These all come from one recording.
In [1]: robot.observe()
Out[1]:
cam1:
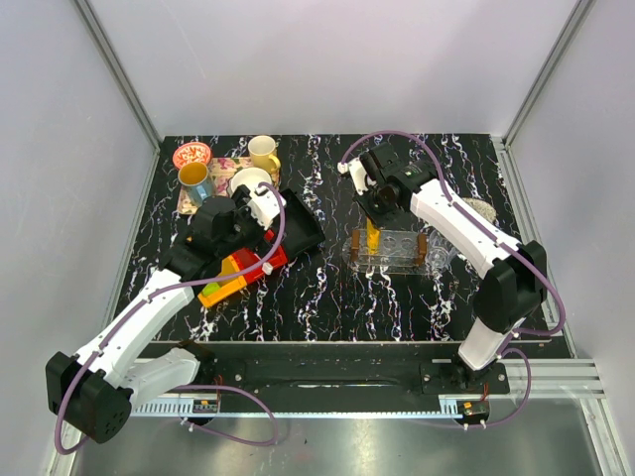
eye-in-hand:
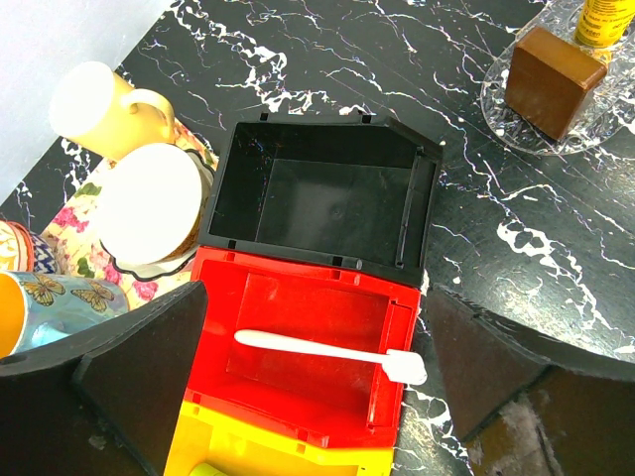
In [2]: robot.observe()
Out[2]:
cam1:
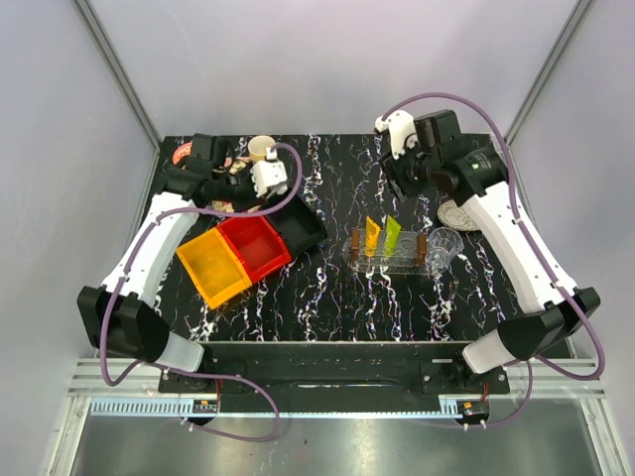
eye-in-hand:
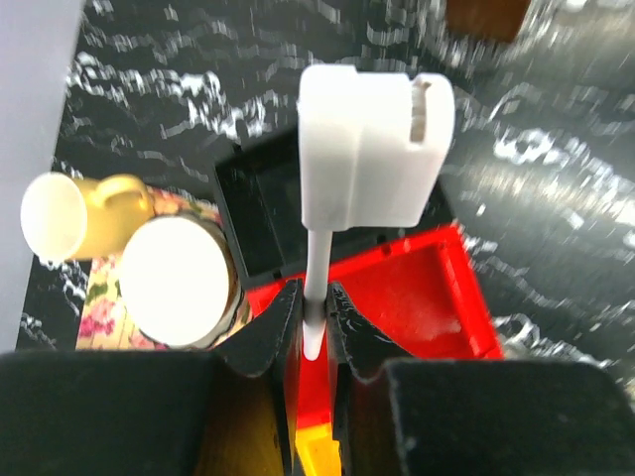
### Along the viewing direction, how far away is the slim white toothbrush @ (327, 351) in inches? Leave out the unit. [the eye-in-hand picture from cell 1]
12

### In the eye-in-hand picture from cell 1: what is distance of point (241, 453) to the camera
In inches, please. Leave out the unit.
14

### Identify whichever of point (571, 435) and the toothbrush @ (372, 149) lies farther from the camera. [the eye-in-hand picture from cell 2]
toothbrush @ (372, 149)

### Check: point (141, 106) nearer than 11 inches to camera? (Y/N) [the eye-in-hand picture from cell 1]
N

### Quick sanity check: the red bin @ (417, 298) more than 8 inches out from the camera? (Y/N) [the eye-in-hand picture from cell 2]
Y

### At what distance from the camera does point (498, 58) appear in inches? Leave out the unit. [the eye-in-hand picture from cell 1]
14

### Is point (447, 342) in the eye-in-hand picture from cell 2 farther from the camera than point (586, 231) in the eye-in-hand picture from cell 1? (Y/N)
Y

